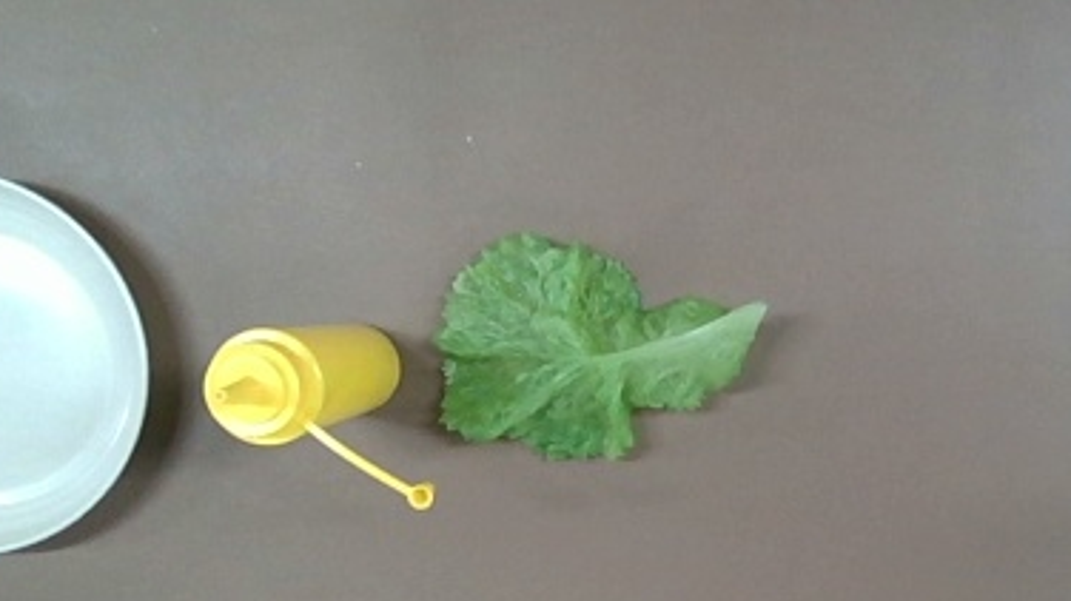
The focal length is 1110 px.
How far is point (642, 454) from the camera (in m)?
0.593
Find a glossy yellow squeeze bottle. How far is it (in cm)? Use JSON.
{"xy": [306, 385], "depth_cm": 44.4}
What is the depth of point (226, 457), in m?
0.589
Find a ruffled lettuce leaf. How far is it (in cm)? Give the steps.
Pixel: (573, 346)
Edges: (441, 315), (707, 402)
Apparent size = √((707 − 441)² + (402 − 315)²) = 280 px
Actual size ≈ 14.5 cm
Distance = focal length × actual size / apparent size = 1110 × 14.5 / 280 = 57.5 cm
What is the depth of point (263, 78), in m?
0.567
